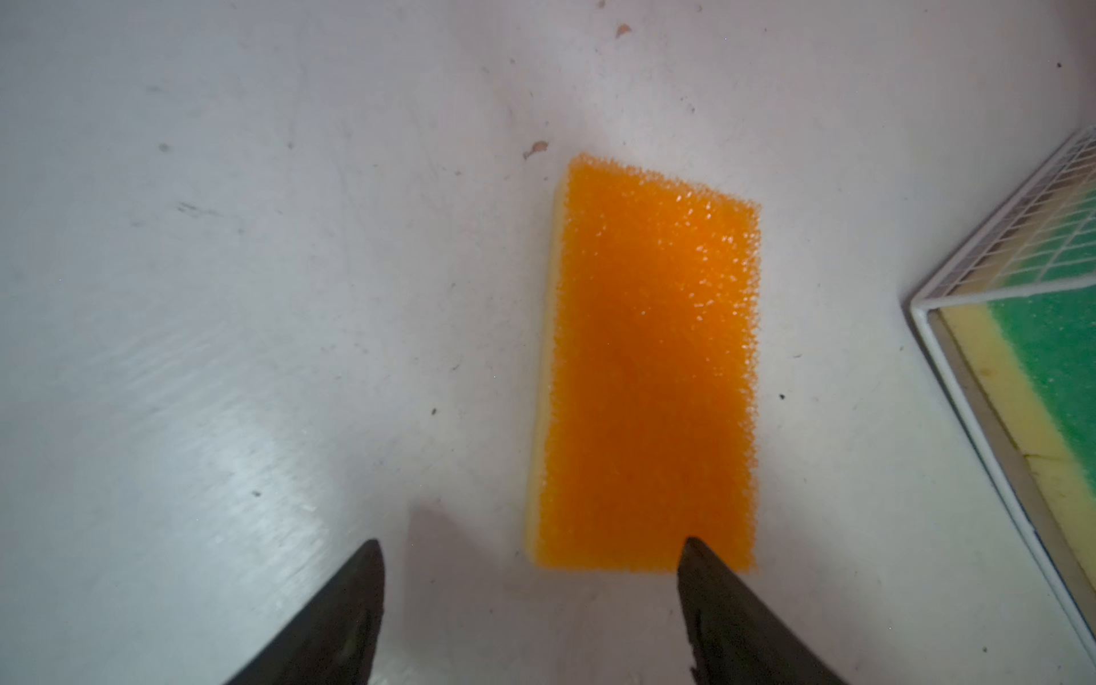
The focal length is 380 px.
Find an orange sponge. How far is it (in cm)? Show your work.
Pixel: (686, 450)
Opposite edges: (637, 570), (663, 177)
Size in the image = √((663 - 637)² + (570 - 177)²) = 394 px
True size ≈ 12.6 cm
Depth = focal length × true size / size in the image = 380 × 12.6 / 394 = 12.2 cm
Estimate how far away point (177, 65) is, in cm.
10.8
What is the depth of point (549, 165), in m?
0.134
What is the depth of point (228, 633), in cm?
9.7
